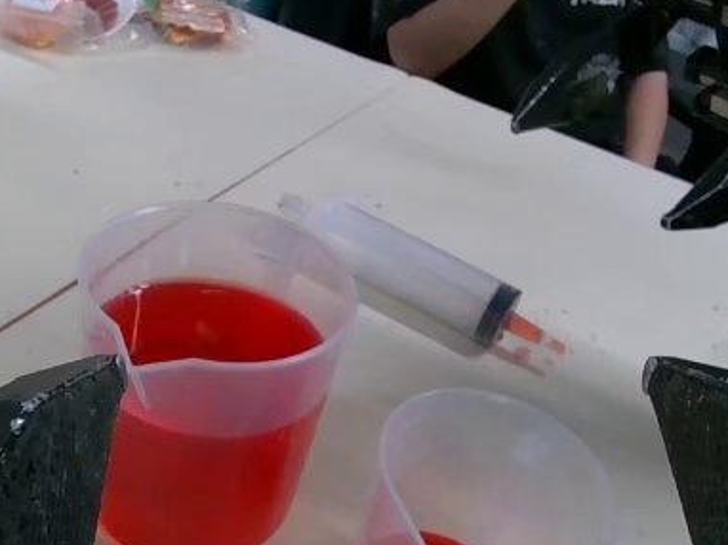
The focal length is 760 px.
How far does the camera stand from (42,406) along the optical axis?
74 mm

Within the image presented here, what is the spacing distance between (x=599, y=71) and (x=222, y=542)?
0.222 meters

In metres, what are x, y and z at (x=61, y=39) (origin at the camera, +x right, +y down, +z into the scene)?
(-0.243, -0.188, 0.602)

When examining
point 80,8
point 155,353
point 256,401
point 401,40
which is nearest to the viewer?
point 256,401

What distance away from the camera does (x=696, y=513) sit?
0.091 m

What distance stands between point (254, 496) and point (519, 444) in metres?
0.094

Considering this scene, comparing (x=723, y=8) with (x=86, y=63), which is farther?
(x=86, y=63)

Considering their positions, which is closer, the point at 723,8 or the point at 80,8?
the point at 723,8

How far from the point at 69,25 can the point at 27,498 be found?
23.96 inches

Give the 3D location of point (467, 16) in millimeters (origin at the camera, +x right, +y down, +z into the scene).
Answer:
(130, -324, 990)

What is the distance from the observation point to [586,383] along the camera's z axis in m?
0.425

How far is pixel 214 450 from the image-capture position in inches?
9.17

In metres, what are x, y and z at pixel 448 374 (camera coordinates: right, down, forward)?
(0.044, 0.054, 0.401)

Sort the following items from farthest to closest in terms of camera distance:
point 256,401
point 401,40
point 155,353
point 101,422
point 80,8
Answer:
point 401,40 → point 80,8 → point 155,353 → point 256,401 → point 101,422

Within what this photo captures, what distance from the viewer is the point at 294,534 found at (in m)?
0.294

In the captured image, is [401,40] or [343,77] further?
[401,40]

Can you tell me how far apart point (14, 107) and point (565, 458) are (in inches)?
17.99

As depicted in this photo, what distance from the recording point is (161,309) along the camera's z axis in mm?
281

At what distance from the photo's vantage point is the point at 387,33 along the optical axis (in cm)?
106.1

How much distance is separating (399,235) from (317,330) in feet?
0.641

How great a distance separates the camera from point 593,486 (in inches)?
9.58

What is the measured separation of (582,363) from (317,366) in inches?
9.87

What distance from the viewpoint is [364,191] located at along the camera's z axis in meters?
0.552
